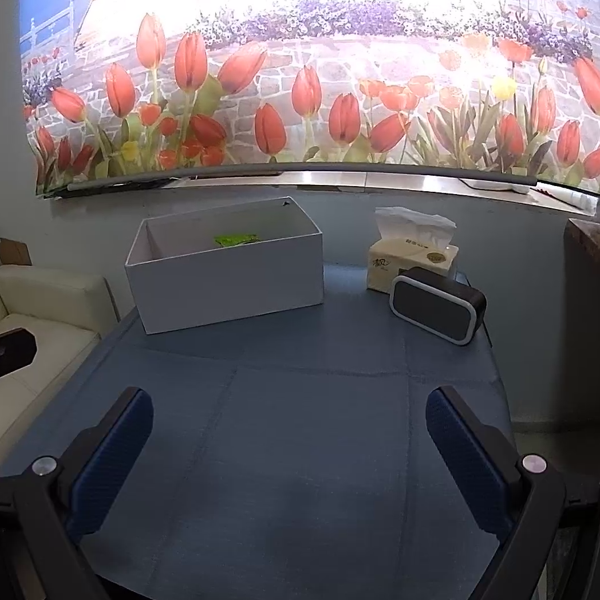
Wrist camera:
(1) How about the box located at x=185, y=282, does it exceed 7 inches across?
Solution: yes
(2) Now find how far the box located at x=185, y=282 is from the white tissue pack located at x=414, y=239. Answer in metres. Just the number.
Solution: 0.358
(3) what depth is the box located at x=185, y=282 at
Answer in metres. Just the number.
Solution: 0.484
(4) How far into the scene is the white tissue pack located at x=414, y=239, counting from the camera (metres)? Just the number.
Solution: 0.533
